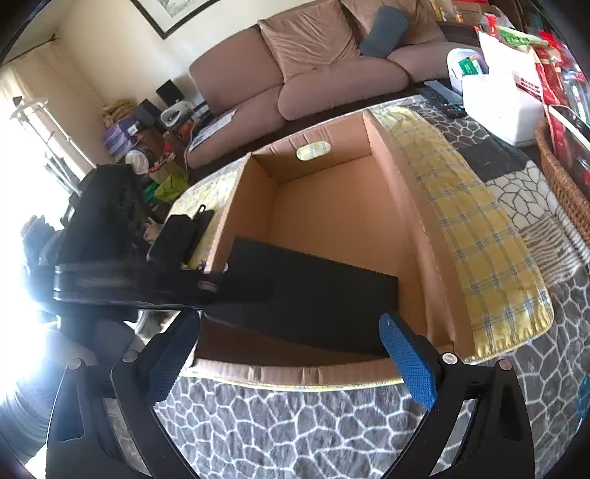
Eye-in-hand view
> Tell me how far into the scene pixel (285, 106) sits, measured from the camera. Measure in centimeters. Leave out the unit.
91.2
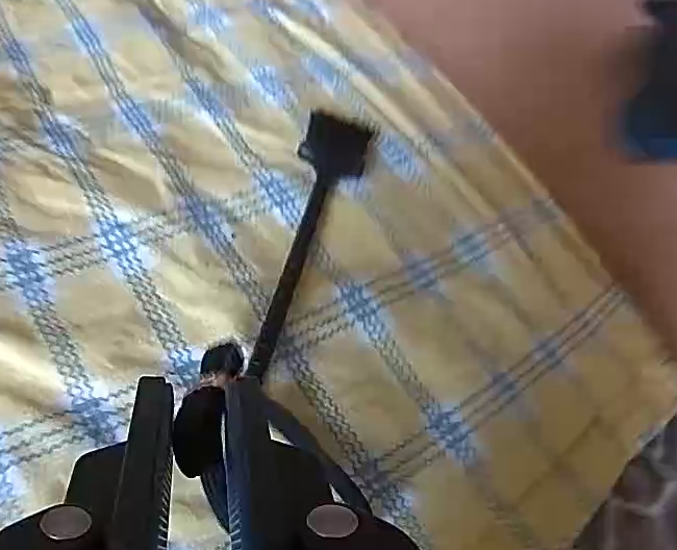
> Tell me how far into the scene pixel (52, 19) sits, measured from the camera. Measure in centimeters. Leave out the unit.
21.7
